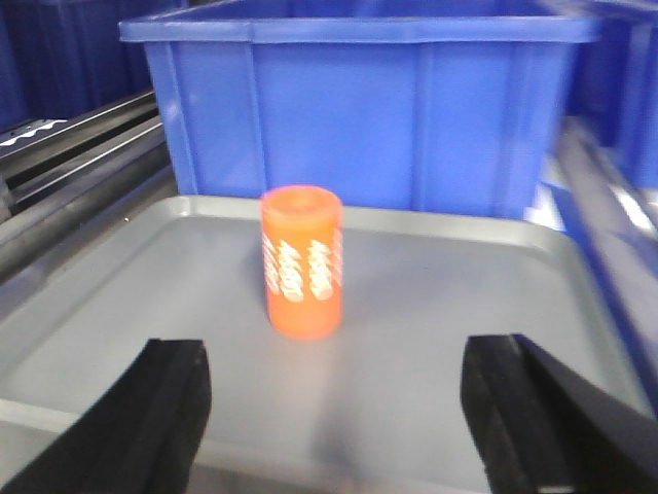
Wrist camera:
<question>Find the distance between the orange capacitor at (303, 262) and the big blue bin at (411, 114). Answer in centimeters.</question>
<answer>Roughly 18 centimeters.</answer>
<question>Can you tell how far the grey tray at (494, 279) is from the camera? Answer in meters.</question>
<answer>Approximately 0.37 meters.</answer>
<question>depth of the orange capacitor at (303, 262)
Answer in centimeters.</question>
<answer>29 centimeters.</answer>
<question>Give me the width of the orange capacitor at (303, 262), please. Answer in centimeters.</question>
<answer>Close to 5 centimeters.</answer>
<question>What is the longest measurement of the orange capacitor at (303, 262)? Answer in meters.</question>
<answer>close to 0.09 meters</answer>
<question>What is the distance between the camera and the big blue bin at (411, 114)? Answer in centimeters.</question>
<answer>40 centimeters or so.</answer>
